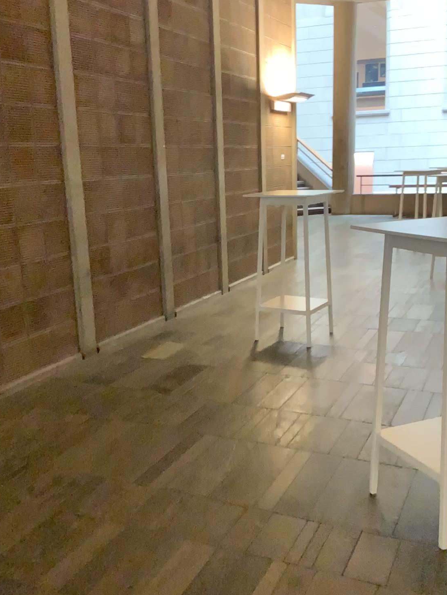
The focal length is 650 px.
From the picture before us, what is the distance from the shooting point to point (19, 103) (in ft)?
13.7

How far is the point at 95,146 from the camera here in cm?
495

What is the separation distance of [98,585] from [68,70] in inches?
142

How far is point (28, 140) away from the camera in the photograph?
4.29 m

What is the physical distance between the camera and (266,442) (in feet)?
11.1

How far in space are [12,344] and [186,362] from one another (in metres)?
1.19

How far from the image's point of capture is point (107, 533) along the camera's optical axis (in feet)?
8.57

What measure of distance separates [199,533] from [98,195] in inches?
120

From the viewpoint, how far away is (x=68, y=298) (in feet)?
15.6

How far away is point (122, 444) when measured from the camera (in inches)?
134

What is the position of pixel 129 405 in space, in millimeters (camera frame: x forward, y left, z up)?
(3949, 572, -654)

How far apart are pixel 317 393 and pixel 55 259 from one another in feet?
6.74

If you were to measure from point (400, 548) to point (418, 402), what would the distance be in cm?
143

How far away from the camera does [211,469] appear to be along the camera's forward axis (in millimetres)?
3119

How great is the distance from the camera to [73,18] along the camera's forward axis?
4.70m

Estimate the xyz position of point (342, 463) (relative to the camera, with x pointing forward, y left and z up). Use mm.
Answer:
(3139, -576, -804)

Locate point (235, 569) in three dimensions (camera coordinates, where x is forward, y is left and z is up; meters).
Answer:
(2.35, -0.04, -0.99)
